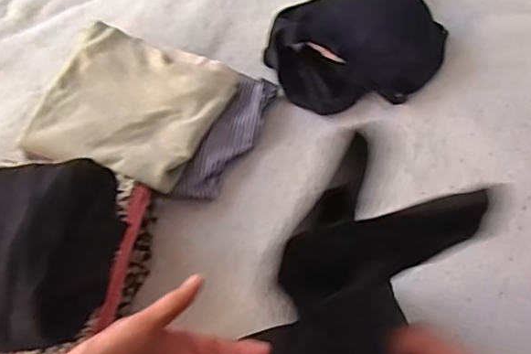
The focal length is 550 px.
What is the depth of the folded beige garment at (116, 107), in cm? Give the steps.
Edges: (51, 85), (204, 138)
Actual span ≈ 17.8 cm
Apparent span = √((204 − 51)² + (138 − 85)²) = 162 px
Depth = focal length × actual span ÷ apparent span = 550 × 17.8 ÷ 162 = 60.4 cm
